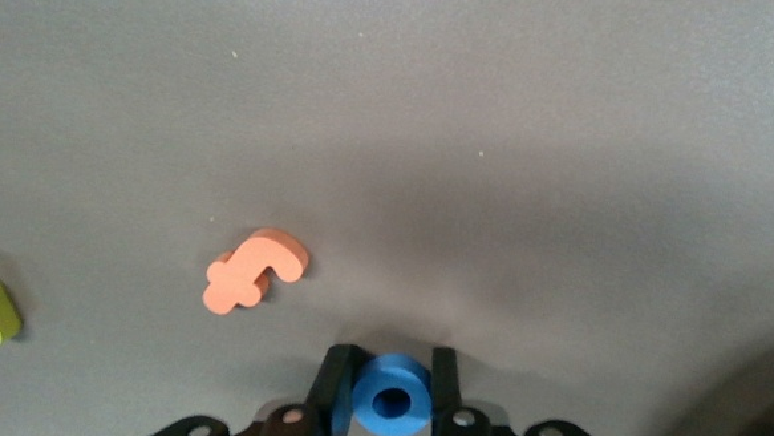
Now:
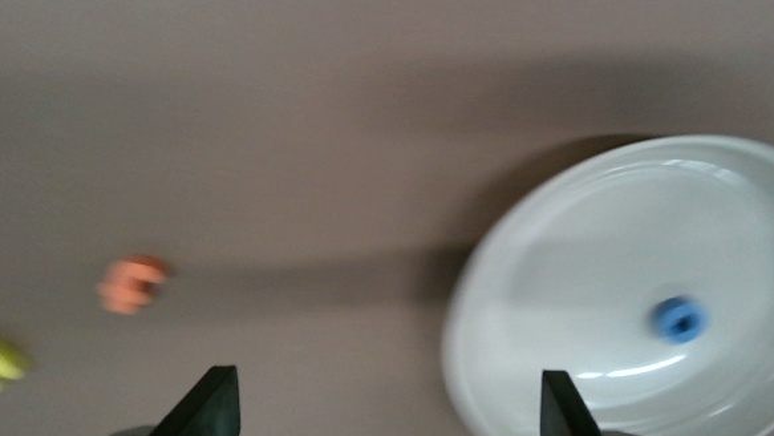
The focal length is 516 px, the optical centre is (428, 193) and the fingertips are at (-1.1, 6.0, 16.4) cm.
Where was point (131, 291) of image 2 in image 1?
[248, 283]
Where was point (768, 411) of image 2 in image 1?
out of view
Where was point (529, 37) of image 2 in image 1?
out of view
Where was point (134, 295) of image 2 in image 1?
[246, 290]
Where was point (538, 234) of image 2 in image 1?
out of view
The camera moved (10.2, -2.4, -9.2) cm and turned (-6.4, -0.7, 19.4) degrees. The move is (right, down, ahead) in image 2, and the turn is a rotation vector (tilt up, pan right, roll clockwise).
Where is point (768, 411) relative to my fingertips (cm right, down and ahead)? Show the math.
Match in image 1: out of view, so can't triangulate
Depth by eye ≈ 27.2 cm
Right of the camera ≈ 18.2 cm
Down from the camera ≈ 11.6 cm
From the fingertips = (right, down, depth) - fingertips = (18.2, 11.6, 27.2) - (-1.1, 6.0, 16.4) = (19.3, 5.6, 10.8) cm
Between the fingers? no
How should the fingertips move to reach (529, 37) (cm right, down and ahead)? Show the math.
Match in image 1: out of view, so can't triangulate
Depth by eye ≈ 21.5 cm
Right of the camera = (x - centre x) × depth / focal length = (529 - 428) × 21.5 / 516 = 4.2 cm
Down from the camera = (y - centre y) × depth / focal length = (37 - 193) × 21.5 / 516 = -6.5 cm
From the fingertips = (right, down, depth) - fingertips = (4.2, -6.5, 21.5) - (-1.1, 6.0, 16.4) = (5.3, -12.5, 5.1) cm
Between the fingers? no
